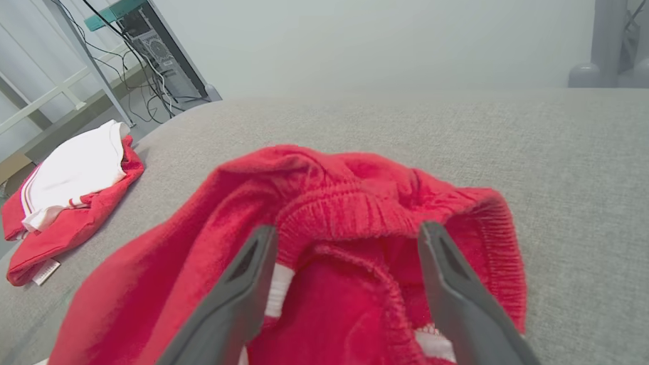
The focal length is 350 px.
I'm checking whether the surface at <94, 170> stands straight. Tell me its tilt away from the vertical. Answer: About 40°.
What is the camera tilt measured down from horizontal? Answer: About 34°.
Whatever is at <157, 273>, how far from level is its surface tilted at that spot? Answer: About 70°.
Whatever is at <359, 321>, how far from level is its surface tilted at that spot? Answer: About 19°.
